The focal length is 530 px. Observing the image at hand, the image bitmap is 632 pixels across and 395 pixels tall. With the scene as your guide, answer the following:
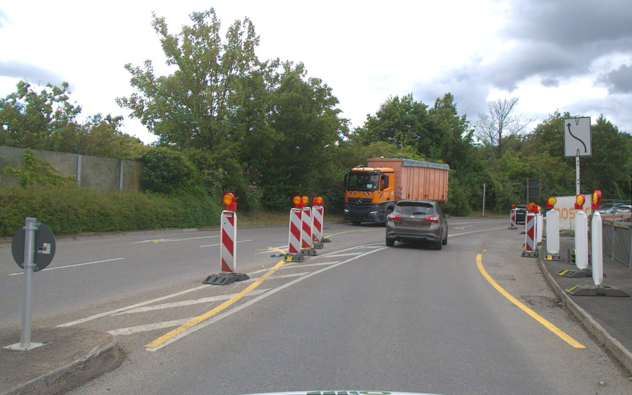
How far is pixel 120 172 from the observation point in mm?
20412

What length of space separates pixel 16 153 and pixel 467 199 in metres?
38.1

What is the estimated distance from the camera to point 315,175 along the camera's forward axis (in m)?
35.3

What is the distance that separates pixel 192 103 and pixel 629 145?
65311 mm

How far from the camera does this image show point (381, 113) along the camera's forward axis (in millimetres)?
52507

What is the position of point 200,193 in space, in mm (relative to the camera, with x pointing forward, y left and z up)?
(22698, 5148, 44)

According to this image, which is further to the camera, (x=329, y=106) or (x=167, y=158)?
(x=329, y=106)

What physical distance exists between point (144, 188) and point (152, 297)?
49.0 ft

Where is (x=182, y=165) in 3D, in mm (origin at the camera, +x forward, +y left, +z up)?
(21860, 5698, 1149)

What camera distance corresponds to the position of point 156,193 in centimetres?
2146

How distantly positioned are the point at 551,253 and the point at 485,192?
3880cm

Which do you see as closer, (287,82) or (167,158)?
(167,158)

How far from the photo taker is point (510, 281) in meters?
10.1

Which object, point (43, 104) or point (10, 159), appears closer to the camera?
point (10, 159)

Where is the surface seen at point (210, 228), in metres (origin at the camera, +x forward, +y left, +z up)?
(21.98, 4.57, -1.33)

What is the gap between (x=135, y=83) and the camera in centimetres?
2525

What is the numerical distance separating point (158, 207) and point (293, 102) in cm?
1328

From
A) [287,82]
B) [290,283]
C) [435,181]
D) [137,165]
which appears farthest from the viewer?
[435,181]

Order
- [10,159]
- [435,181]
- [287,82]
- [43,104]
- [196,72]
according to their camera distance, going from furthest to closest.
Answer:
[435,181] > [287,82] > [196,72] > [43,104] > [10,159]

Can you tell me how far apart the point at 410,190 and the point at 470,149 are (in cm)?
2785

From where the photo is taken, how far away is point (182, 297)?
7.50m

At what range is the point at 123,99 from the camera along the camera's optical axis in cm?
2786

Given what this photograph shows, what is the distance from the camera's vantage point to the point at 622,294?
25.8ft
